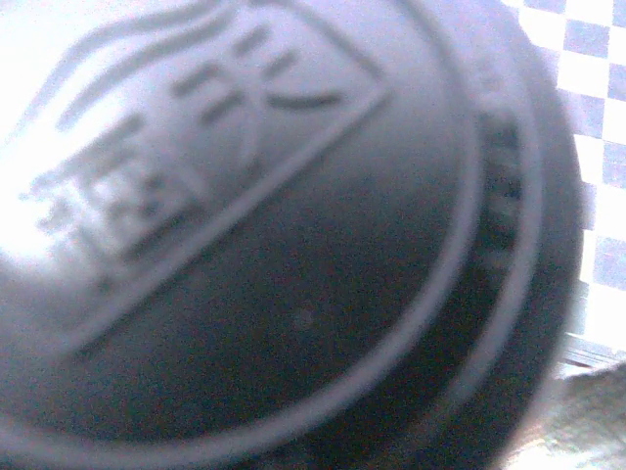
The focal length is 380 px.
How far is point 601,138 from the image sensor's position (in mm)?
272

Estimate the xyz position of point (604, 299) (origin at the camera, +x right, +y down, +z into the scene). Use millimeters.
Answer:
(186, 39, 240)

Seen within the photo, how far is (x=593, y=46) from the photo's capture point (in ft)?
0.97

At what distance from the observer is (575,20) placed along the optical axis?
304 mm

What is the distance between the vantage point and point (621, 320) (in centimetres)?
23.6

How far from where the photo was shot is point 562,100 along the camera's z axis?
0.28 m

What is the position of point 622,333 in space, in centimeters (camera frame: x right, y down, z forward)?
(19.2, 5.9, 23.4)

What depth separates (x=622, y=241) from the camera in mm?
250

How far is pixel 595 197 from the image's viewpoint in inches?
10.20

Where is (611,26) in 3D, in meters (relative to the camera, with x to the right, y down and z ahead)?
(0.239, -0.167, 0.302)

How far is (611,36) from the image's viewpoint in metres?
0.30

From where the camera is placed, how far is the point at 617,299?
0.787 feet
